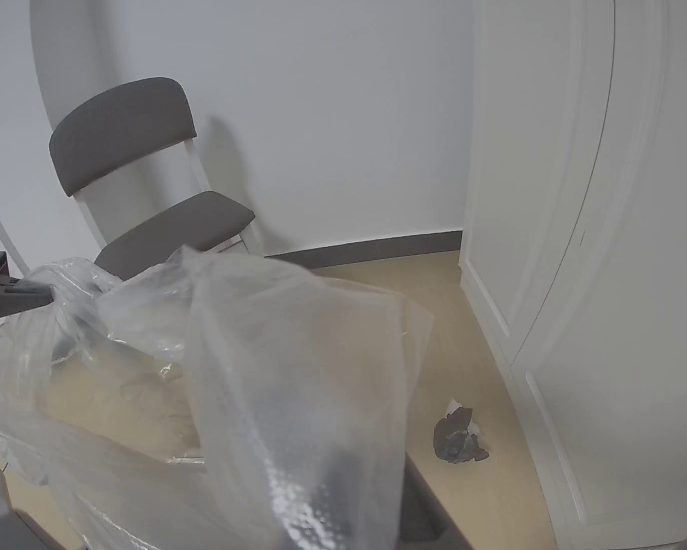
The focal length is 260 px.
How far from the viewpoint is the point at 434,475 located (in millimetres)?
416

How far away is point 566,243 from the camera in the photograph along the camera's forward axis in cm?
29.7

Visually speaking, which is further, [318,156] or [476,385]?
[318,156]

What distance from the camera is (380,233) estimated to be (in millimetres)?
971

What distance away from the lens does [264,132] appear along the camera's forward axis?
753mm

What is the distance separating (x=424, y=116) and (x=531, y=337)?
0.688 metres

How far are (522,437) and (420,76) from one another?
0.983 meters

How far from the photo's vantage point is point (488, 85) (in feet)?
1.410

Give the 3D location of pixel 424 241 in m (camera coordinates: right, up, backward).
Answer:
(0.316, 0.134, -0.985)

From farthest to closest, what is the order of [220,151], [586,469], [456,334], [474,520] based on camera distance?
[220,151]
[456,334]
[474,520]
[586,469]

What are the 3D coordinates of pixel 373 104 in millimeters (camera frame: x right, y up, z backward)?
(80, 509, -701)

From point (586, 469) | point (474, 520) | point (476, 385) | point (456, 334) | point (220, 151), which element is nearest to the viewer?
point (586, 469)

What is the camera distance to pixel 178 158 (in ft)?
2.544

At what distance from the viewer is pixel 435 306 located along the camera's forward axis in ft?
2.599

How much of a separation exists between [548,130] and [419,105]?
1.642 ft

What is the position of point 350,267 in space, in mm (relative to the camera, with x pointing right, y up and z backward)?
(26, 31, -1036)

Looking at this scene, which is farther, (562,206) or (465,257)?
(465,257)

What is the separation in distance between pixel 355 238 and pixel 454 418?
0.730 meters

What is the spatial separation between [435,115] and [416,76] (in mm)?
132

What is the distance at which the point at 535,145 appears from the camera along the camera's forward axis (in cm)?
33.4

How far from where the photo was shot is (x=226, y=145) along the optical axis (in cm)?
77.1

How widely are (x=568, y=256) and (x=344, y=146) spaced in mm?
692
